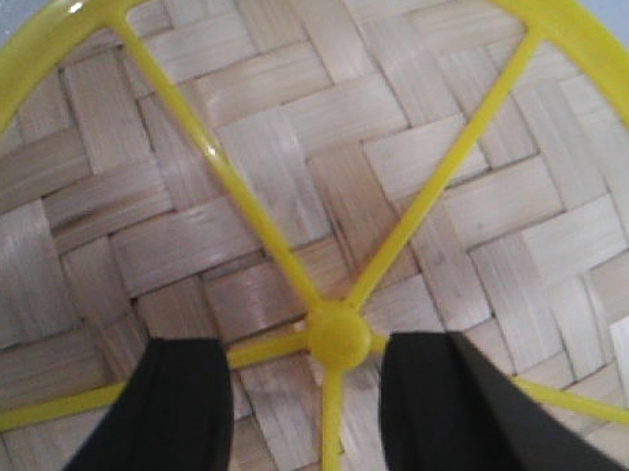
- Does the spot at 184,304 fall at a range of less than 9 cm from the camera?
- no
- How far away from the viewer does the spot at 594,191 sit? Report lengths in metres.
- About 0.181 m.
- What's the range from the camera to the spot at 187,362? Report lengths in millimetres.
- Maybe 104 mm.
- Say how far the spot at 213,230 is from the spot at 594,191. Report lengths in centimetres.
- roughly 10.1 cm
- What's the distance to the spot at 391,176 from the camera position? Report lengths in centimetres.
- Estimated at 16.7 cm.
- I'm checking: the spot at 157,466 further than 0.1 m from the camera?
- no
